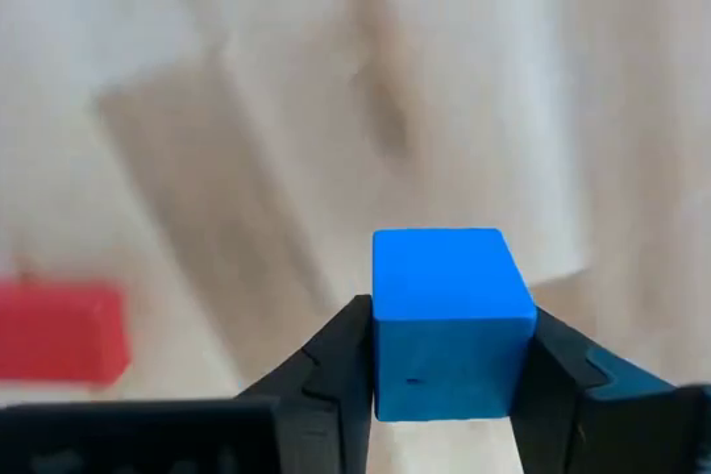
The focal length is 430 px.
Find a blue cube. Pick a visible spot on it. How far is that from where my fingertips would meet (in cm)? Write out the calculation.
Where the fingertips would meet: at (435, 311), depth ≈ 10.9 cm
Blue cube: at (454, 307), depth ≈ 7.9 cm
Forward = object depth - fingertip depth = 7.9 - 10.9 = -3.0 cm
Right of the fingertips ≈ 0.1 cm
Down from the fingertips ≈ -0.6 cm
Total distance = sqrt(forward^2 + right^2 + down^2) = sqrt((-3.0)^2 + 0.1^2 + (-0.6)^2) = 3.1 cm
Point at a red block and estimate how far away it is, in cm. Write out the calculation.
Position in the image: (45, 335)
Edge pixels: (45, 379), (48, 283)
Span in the image = sqrt((48 - 45)^2 + (379 - 283)^2) = 96 px
True span ≈ 3.1 cm
Distance from the camera = focal length * true span / span in the image = 430 * 3.1 / 96 = 13.9 cm
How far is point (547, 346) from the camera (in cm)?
7.5
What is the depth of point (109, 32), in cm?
11.7
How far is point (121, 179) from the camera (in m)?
0.13
